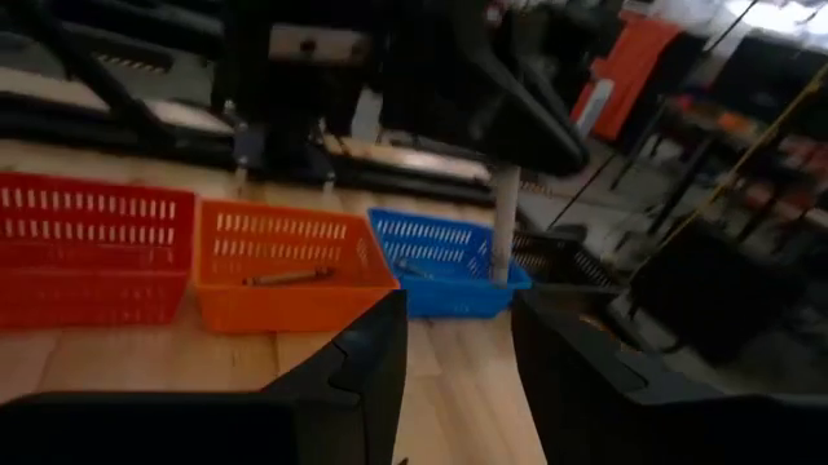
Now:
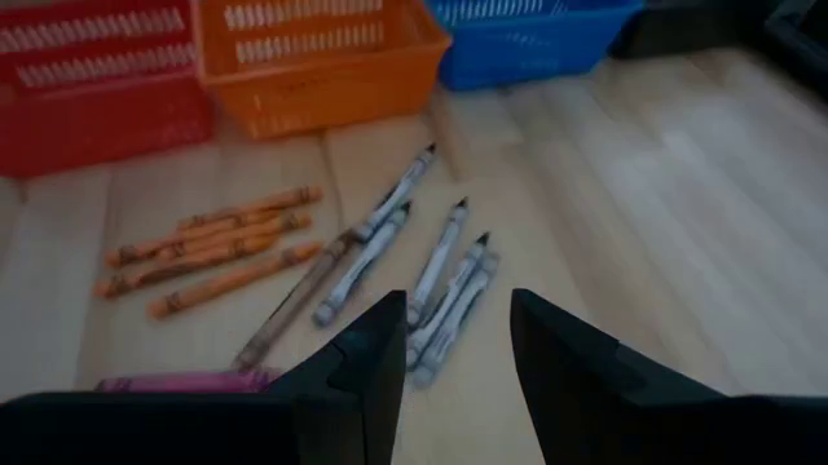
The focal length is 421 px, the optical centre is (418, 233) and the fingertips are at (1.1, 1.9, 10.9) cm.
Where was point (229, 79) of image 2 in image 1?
[216, 287]
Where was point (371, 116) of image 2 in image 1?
[320, 328]
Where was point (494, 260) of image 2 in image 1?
out of view
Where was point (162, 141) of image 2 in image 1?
[122, 319]
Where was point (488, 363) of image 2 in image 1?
out of view
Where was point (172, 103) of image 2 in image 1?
[148, 291]
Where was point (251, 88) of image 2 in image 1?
[232, 296]
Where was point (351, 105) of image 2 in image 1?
[307, 318]
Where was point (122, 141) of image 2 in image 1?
[83, 313]
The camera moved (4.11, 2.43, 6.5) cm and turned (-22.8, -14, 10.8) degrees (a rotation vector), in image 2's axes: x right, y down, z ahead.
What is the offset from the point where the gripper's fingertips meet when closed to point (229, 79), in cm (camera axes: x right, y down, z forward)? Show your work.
Same point in image 1: (216, 287)
Lens distortion: small
Corrected for the turn = (216, 287) rotated by (22.8, 14, -10.8) degrees = (327, 145)
Shift in x = 327 - 229 = 98 px
Pixels from centre = 327 - 418 = -91 px
Depth = (focal length * move right - pixels from centre * move ahead) / shift = (421 * 4.11 - (-91) * 6.5) / 98 = (1730.31 - (-591.5)) / 98 = 2321.81 / 98 = 23.7 cm
Right of the camera = (x - centre x) * depth / focal length = (229 - 418) * 23.7 / 421 = -10.6 cm
Down from the camera = (y - centre y) * depth / focal length = (79 - 233) * 23.7 / 421 = -8.7 cm
Offset = (right, down, depth) - fingertips = (-10.6, -8.7, 23.7) - (1.1, 1.9, 10.9) = (-11.7, -10.6, 12.8) cm
Between the fingers? no
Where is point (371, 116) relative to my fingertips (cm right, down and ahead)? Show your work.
Same point in image 1: (320, 328)
Lens distortion: small
Corrected for the turn = (320, 328) rotated by (22.8, 14, -10.8) degrees = (429, 165)
Shift in x = 429 - 371 = 58 px
Pixels from centre = 429 - 418 = 11 px
Depth = (focal length * move right - pixels from centre * move ahead) / shift = (421 * 4.11 - 11 * 6.5) / 58 = (1730.31 - 71.5) / 58 = 1658.81 / 58 = 28.6 cm
Right of the camera = (x - centre x) * depth / focal length = (371 - 418) * 28.6 / 421 = -3.2 cm
Down from the camera = (y - centre y) * depth / focal length = (116 - 233) * 28.6 / 421 = -7.9 cm
Offset = (right, down, depth) - fingertips = (-3.2, -7.9, 28.6) - (1.1, 1.9, 10.9) = (-4.3, -9.8, 17.7) cm
Between the fingers? no
